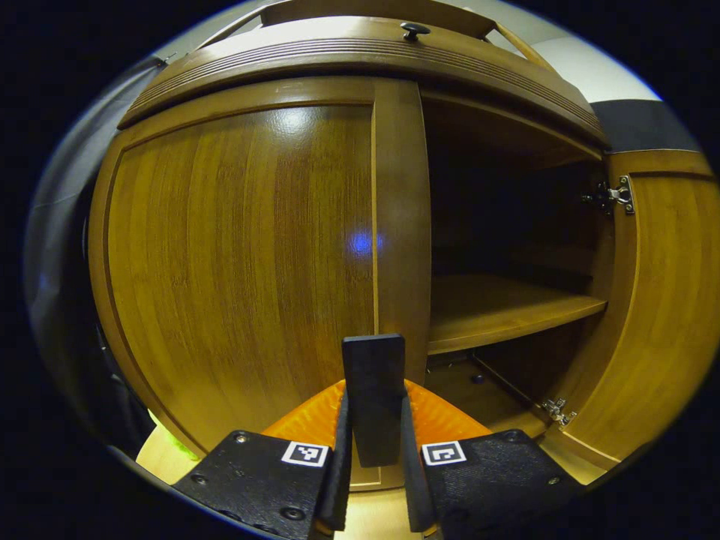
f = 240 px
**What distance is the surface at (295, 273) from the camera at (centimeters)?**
15.1 cm.

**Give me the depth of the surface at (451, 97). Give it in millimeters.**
127 mm.

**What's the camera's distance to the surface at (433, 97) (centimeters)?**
12.6 cm.

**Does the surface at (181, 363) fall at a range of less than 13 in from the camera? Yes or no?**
Yes.

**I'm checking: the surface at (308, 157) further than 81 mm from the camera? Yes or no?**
Yes.

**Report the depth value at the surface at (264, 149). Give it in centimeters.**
13.0 cm.

